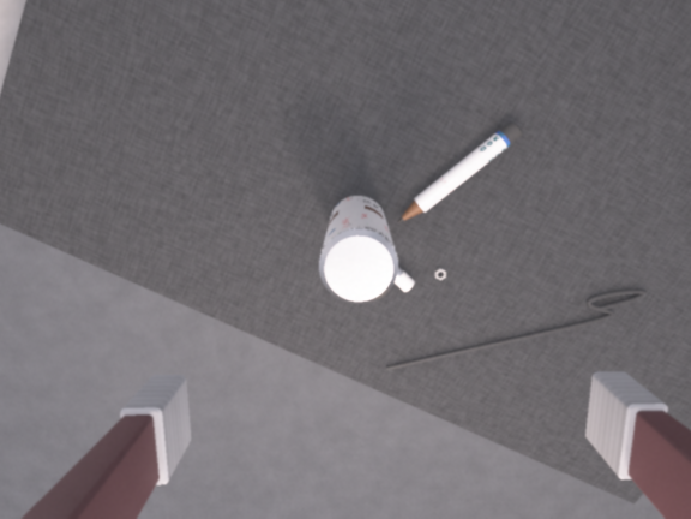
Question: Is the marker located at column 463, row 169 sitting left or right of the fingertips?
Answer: Easy: right.

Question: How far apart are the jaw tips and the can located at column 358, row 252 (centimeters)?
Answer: About 16.7 cm.

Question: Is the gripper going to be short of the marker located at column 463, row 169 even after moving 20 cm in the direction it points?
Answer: yes

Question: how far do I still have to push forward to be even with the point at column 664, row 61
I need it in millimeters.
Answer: Still 289 mm.

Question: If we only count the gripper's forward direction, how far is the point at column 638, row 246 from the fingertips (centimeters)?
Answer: The point at column 638, row 246: 30.0 cm.

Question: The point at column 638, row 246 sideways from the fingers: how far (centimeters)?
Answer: Maybe 27.3 cm right.

